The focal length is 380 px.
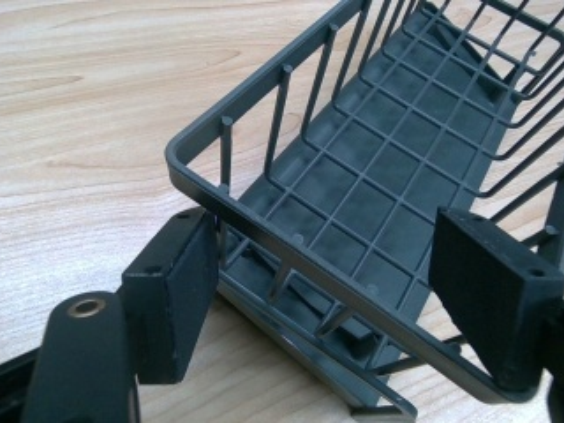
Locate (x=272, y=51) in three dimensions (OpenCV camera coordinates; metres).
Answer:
(-0.007, -0.109, 0.261)

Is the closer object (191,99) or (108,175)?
(108,175)

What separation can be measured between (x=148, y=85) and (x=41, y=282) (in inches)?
4.95

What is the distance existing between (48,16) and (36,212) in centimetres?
14.2

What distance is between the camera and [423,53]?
0.833ft

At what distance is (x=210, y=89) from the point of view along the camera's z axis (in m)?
0.236

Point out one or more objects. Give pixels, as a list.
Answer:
- wire basket (409, 177)

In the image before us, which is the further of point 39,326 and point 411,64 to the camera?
point 411,64

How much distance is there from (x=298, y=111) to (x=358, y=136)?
4.6 centimetres

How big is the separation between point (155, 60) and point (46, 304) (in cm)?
15.6

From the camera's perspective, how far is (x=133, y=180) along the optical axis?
0.198m

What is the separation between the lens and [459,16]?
1.041 ft

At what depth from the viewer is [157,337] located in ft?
0.230

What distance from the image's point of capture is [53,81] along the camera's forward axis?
8.65 inches

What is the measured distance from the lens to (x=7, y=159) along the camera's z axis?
0.631 ft

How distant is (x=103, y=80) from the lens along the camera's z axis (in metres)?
0.226

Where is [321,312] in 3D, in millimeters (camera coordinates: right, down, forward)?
(16, 41, 156)

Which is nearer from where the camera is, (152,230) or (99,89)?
(152,230)
